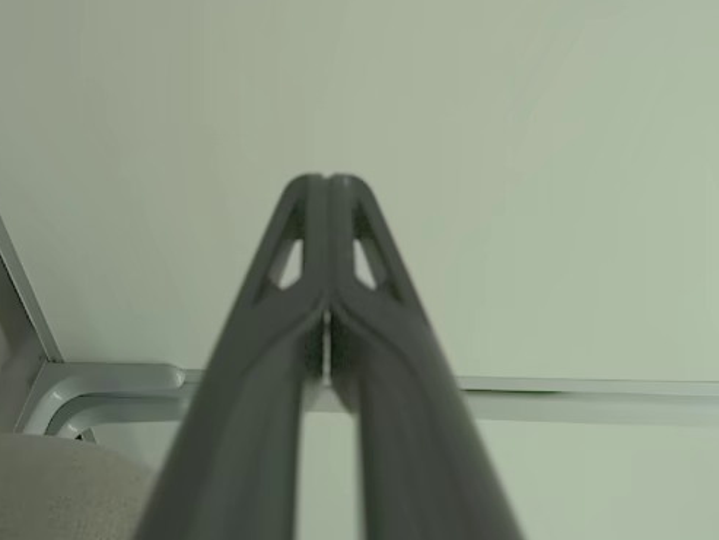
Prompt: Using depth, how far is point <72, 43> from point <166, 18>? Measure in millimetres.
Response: ~93 millimetres

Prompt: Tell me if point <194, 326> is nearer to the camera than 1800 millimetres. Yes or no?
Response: Yes

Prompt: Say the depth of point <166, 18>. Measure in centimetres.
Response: I'd estimate 57.3 centimetres.

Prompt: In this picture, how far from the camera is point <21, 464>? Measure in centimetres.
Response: Depth: 65.5 centimetres.

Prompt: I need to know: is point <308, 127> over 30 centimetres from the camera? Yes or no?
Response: Yes

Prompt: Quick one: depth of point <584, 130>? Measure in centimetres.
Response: Around 63.4 centimetres.

